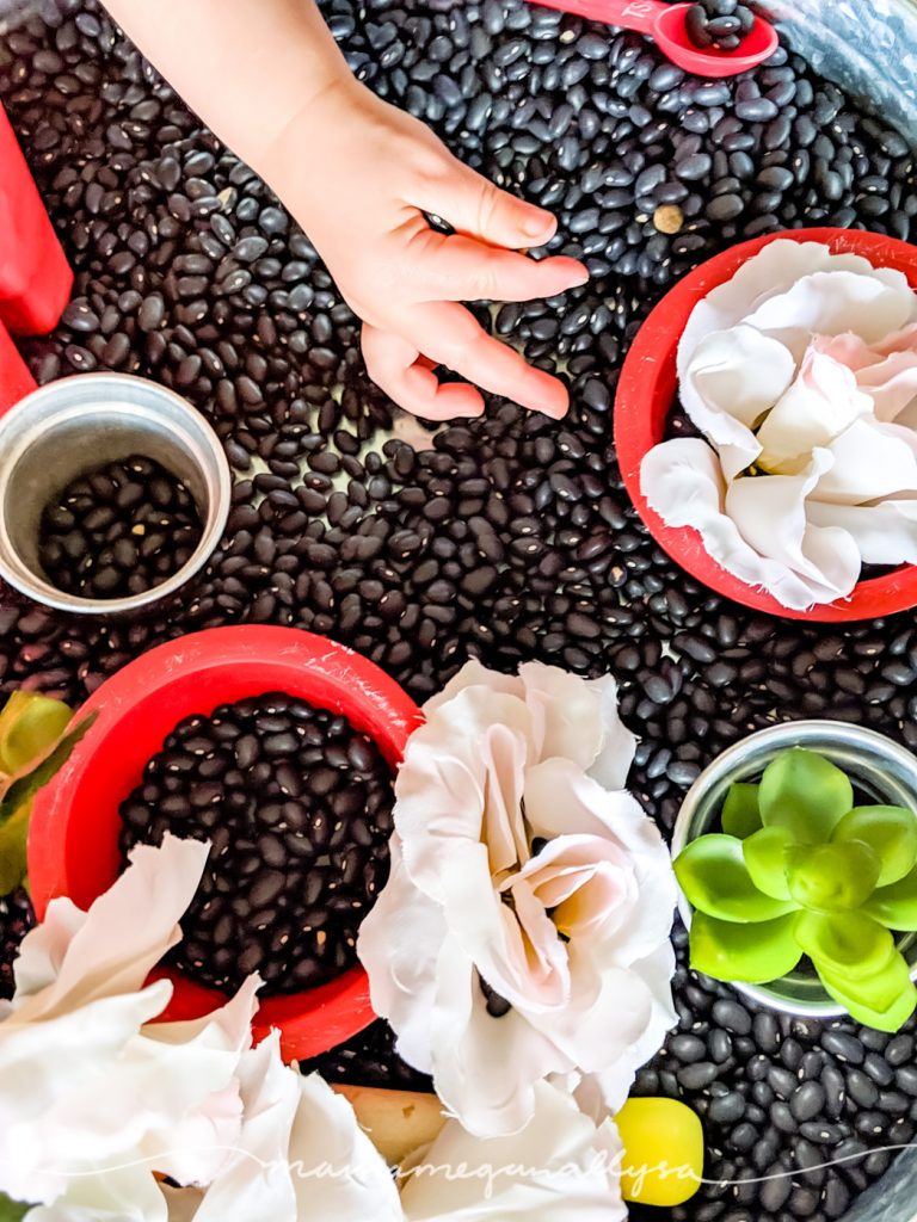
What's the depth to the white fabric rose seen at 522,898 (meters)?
Roughly 0.445 meters.

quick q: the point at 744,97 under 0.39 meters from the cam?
nope

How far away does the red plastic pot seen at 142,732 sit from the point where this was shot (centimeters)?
Somewhere near 50.1 centimeters.

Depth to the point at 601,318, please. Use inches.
Roughly 21.7 inches.

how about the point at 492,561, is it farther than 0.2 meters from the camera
yep

